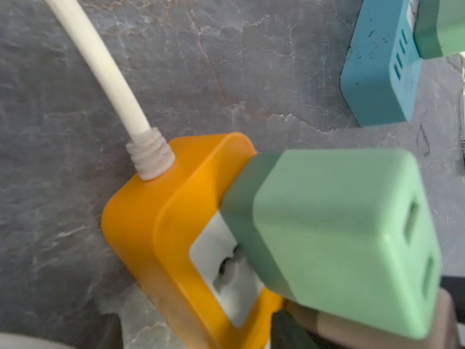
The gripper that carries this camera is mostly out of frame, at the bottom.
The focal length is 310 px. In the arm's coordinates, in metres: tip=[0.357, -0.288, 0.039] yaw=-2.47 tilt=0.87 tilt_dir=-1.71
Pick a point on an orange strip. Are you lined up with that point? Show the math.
Orange strip: at (164, 228)
Where the gripper would land, going straight down: (187, 334)
Error right in the picture ≈ -0.014 m
Error up in the picture ≈ 0.031 m
Picture right, in the arm's axes = (cos(yaw), sin(yaw)) = (cos(-2.47), sin(-2.47)) = (-0.783, -0.622)
Picture up, in the arm's axes = (-sin(yaw), cos(yaw)) = (0.622, -0.783)
Move = error right × picture right + error up × picture up = -0.014 × (-0.783, -0.622) + 0.031 × (0.622, -0.783) = (0.030, -0.016) m
New position = tip + move = (0.357, -0.288) + (0.030, -0.016) = (0.387, -0.304) m
Length of the move = √(0.030² + (-0.016)²) = 0.034 m
Lined up (within 0.02 m)? 0.034 ≥ 0.02, so no
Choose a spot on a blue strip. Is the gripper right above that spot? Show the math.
Blue strip: at (383, 41)
Where the gripper would land, going straight down: (187, 334)
Error right in the picture ≈ 0.167 m
Error up in the picture ≈ 0.129 m
Picture right, in the arm's axes = (cos(yaw), sin(yaw)) = (cos(-2.47), sin(-2.47)) = (-0.783, -0.622)
Picture up, in the arm's axes = (-sin(yaw), cos(yaw)) = (0.622, -0.783)
Move = error right × picture right + error up × picture up = 0.167 × (-0.783, -0.622) + 0.129 × (0.622, -0.783) = (-0.051, -0.205) m
New position = tip + move = (0.357, -0.288) + (-0.051, -0.205) = (0.306, -0.493) m
Length of the move = √((-0.051)² + (-0.205)²) = 0.211 m
Lined up (within 0.02 m)? 0.211 ≥ 0.02, so no
